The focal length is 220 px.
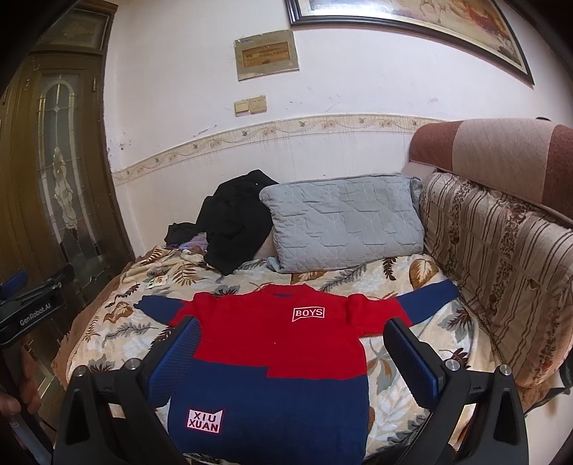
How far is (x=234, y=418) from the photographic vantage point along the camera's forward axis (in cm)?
31.2

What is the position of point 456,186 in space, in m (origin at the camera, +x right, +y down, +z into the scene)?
(0.531, -0.212, 0.533)

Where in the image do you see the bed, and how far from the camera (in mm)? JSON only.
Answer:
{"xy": [401, 286], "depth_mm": 605}

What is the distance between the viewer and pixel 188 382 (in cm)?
38.1

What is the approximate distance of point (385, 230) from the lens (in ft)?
2.394

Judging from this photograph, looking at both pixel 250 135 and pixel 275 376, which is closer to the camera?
pixel 275 376

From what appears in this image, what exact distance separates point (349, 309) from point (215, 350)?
354 mm

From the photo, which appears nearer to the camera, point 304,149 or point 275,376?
point 275,376

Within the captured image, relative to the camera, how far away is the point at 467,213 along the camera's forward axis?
1.543 feet

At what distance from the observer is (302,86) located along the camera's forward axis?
87.0 cm

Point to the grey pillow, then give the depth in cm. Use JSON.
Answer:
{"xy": [344, 222], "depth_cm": 75.1}

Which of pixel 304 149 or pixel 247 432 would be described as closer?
pixel 247 432

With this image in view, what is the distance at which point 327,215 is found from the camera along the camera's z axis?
76.6 centimetres

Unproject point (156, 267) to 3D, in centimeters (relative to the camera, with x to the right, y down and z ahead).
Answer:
(-62.1, 7.1, 88.0)

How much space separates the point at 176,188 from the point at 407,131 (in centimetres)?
135.0

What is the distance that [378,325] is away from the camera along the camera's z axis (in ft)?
1.592

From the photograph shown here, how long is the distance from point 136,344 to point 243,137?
3.390 ft

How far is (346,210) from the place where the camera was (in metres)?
0.762

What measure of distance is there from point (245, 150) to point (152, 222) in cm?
82.7
